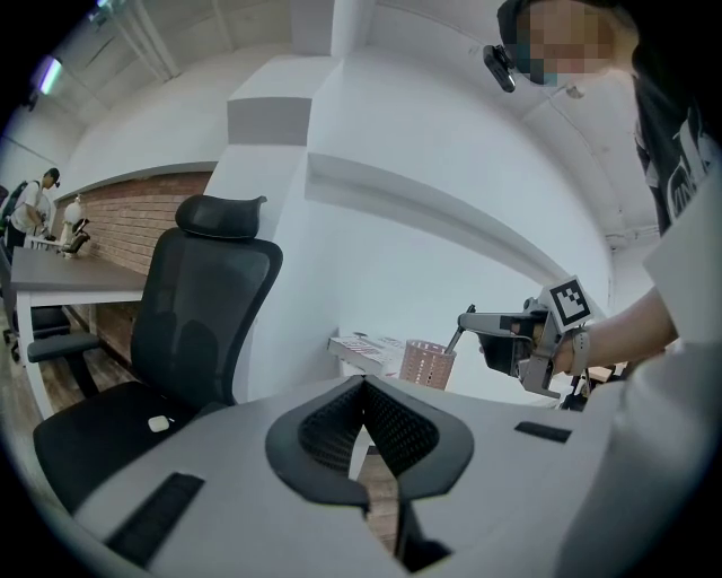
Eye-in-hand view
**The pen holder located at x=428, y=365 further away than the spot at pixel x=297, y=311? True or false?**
False.

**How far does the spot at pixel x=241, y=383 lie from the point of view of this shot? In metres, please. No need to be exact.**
0.52 metres.

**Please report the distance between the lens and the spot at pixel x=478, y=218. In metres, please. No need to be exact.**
0.82 metres.

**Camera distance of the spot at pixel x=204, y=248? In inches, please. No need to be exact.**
16 inches.

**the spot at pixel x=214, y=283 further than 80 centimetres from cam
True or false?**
False.

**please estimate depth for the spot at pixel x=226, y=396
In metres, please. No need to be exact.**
0.34 metres.

